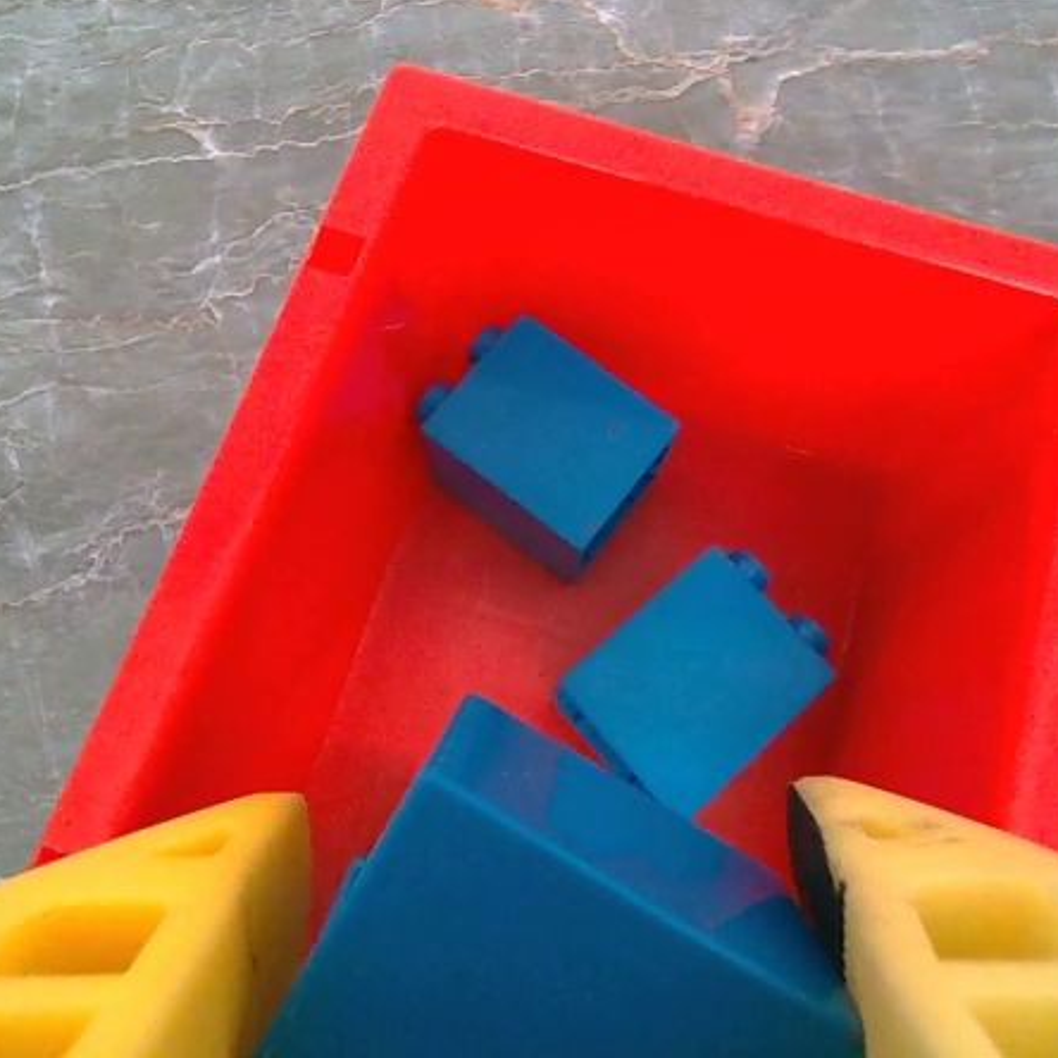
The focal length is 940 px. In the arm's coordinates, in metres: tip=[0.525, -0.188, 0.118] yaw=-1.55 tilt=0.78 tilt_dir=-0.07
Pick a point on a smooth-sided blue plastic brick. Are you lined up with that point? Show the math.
Smooth-sided blue plastic brick: pixel (696, 682)
Where the gripper would land if lowered vertically: (557, 835)
Error right in the picture ≈ 0.028 m
Error up in the picture ≈ 0.023 m
Picture right, in the arm's axes = (cos(yaw), sin(yaw)) = (cos(-1.55), sin(-1.55)) = (0.021, -1.000)
Picture up, in the arm's axes = (-sin(yaw), cos(yaw)) = (1.000, 0.021)
Move = error right × picture right + error up × picture up = 0.028 × (0.021, -1.000) + 0.023 × (1.000, 0.021) = (0.024, -0.028) m
New position = tip + move = (0.525, -0.188) + (0.024, -0.028) = (0.549, -0.216) m
Length of the move = √(0.024² + (-0.028)²) = 0.037 m
Lined up (within 0.02 m)? 0.037 ≥ 0.02, so no
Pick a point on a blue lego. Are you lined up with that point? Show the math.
Blue lego: pixel (534, 913)
Where the gripper would land if lowered vertically: (557, 835)
Error right in the picture ≈ -0.004 m
Error up in the picture ≈ -0.005 m
Picture right, in the arm's axes = (cos(yaw), sin(yaw)) = (cos(-1.55), sin(-1.55)) = (0.021, -1.000)
Picture up, in the arm's axes = (-sin(yaw), cos(yaw)) = (1.000, 0.021)
Move = error right × picture right + error up × picture up = -0.004 × (0.021, -1.000) + (-0.005) × (1.000, 0.021) = (-0.005, 0.004) m
New position = tip + move = (0.525, -0.188) + (-0.005, 0.004) = (0.520, -0.184) m
Length of the move = √((-0.005)² + 0.004²) = 0.006 m
Lined up (within 0.02 m)? 0.006 < 0.02, so yes
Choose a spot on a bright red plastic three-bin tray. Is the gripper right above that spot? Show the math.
Bright red plastic three-bin tray: pixel (982, 444)
Where the gripper would land if lowered vertically: (557, 835)
Error right in the picture ≈ 0.075 m
Error up in the picture ≈ 0.059 m
Picture right, in the arm's axes = (cos(yaw), sin(yaw)) = (cos(-1.55), sin(-1.55)) = (0.021, -1.000)
Picture up, in the arm's axes = (-sin(yaw), cos(yaw)) = (1.000, 0.021)
Move = error right × picture right + error up × picture up = 0.075 × (0.021, -1.000) + 0.059 × (1.000, 0.021) = (0.061, -0.074) m
New position = tip + move = (0.525, -0.188) + (0.061, -0.074) = (0.586, -0.262) m
Length of the move = √(0.061² + (-0.074)²) = 0.096 m
Lined up (within 0.02 m)? 0.096 ≥ 0.02, so no
